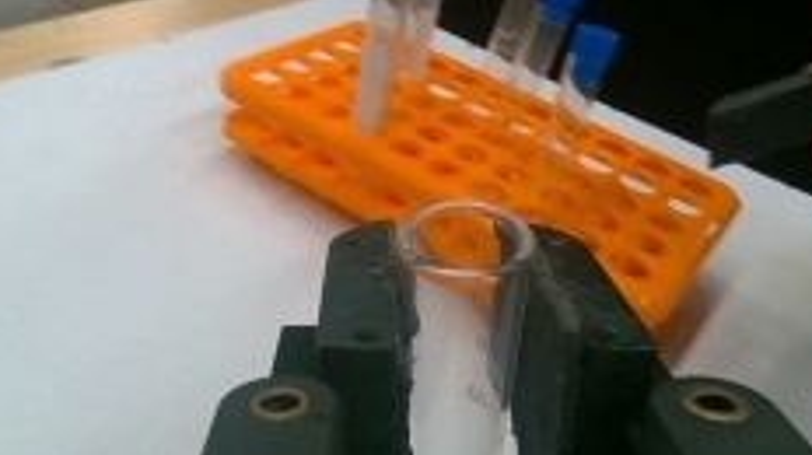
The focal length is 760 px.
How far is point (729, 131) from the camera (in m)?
0.260
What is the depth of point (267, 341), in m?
0.312
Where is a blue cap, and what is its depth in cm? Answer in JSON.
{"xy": [593, 40], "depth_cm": 28.6}
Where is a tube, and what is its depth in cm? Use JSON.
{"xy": [463, 239], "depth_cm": 9.5}
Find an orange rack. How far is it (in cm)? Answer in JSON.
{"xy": [638, 204], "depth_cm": 34.7}
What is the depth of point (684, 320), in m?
0.367
